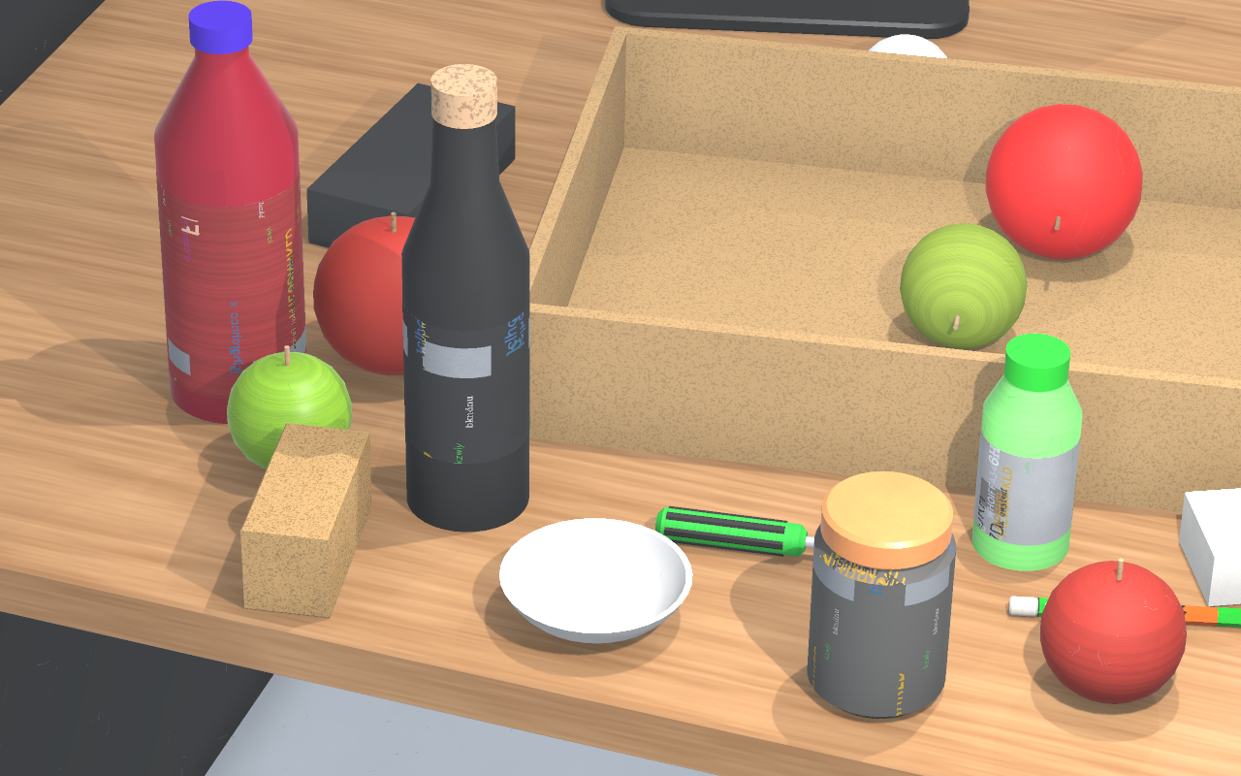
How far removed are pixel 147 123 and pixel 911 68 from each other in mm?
438

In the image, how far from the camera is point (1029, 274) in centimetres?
196.5

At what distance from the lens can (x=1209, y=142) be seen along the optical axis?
2.005 meters

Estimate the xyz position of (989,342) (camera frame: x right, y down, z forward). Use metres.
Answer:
(0.190, -0.023, 1.886)

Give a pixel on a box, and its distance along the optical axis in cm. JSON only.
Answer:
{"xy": [306, 520], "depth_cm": 169.3}

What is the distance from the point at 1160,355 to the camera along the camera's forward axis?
190.0 cm

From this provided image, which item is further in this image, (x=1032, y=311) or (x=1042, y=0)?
(x=1042, y=0)

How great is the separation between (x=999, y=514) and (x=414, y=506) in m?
0.282

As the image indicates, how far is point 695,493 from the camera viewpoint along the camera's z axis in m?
1.795

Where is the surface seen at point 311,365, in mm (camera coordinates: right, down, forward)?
(-150, -11, 1785)

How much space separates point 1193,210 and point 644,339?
1.284 feet

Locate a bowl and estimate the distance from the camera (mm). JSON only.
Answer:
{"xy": [595, 579], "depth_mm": 1728}

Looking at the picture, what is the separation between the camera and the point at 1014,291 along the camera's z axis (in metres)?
1.871

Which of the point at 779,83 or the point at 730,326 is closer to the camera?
the point at 730,326

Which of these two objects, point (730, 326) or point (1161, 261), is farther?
point (1161, 261)

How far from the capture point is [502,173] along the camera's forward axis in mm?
2051

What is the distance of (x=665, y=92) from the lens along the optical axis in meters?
2.048

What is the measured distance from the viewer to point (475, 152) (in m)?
1.668

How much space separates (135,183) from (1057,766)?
0.680 metres
